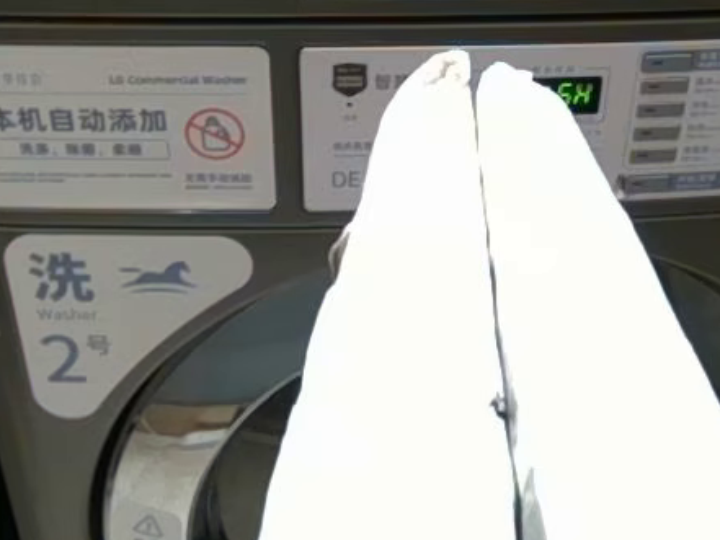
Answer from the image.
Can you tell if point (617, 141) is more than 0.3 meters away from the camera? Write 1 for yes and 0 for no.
1

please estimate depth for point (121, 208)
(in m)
0.625 meters

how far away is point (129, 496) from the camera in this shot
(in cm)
77.9 centimeters

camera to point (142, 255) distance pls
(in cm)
64.6 centimeters

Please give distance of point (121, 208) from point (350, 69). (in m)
0.159 meters

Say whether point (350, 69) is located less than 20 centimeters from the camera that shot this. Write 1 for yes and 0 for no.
0

